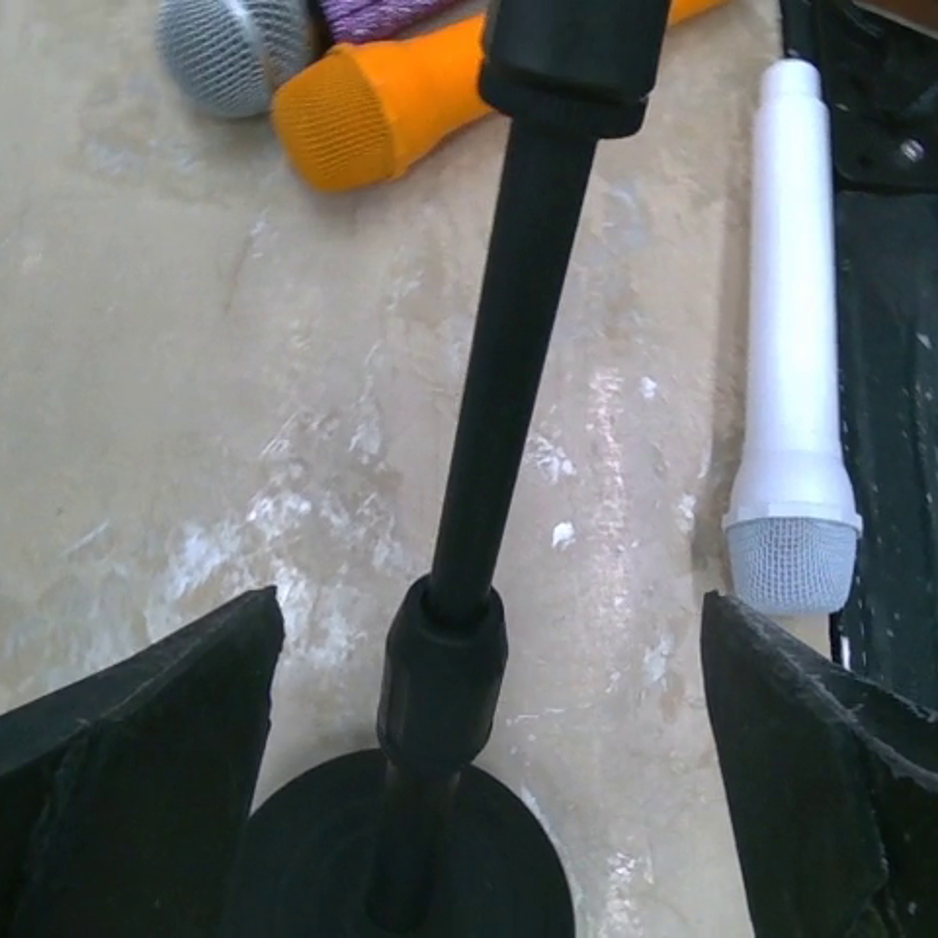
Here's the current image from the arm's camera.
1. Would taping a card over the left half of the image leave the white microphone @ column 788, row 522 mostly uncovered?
yes
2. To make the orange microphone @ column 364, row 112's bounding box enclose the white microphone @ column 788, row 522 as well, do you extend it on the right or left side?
right
